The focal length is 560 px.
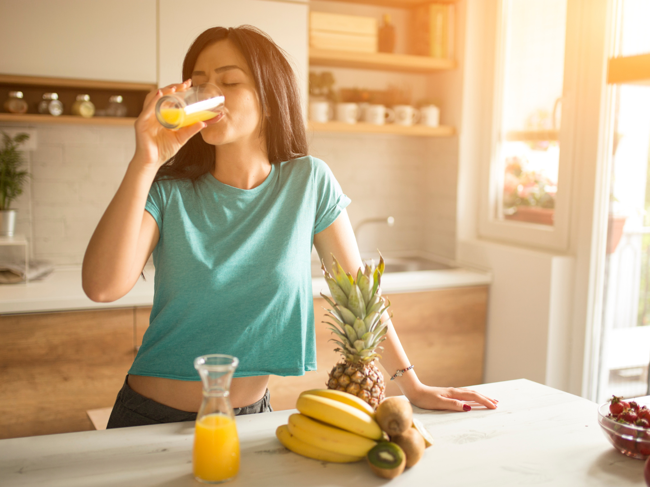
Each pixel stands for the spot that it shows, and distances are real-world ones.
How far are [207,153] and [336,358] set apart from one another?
139cm

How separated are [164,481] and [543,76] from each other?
2423 mm

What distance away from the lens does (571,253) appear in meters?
2.45

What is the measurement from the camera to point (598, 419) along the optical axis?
103cm

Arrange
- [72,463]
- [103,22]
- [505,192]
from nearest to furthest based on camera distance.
[72,463], [103,22], [505,192]

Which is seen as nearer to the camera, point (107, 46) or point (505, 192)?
point (107, 46)

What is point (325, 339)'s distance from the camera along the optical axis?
99.1 inches

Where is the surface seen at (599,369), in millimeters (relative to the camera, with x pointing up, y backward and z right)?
(-553, -2447, 1200)

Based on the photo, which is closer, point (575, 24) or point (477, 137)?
point (575, 24)

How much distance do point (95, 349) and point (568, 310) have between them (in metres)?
1.99

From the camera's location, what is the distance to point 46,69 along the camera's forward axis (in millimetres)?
2301

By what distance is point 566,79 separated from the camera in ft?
8.04

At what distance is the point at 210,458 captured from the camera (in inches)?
33.1

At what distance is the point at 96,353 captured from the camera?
86.7 inches

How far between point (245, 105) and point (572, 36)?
5.91 ft

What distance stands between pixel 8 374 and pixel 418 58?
2.38 metres

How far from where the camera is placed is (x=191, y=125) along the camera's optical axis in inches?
43.1

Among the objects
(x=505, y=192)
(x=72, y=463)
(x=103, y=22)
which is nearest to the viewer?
(x=72, y=463)

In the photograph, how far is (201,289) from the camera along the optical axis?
119 centimetres

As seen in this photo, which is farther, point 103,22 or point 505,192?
point 505,192

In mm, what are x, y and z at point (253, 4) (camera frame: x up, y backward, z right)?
(1083, -2535, -326)

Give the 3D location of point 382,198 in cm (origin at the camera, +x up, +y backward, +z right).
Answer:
(27, -333, 34)

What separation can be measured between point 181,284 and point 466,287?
73.7 inches
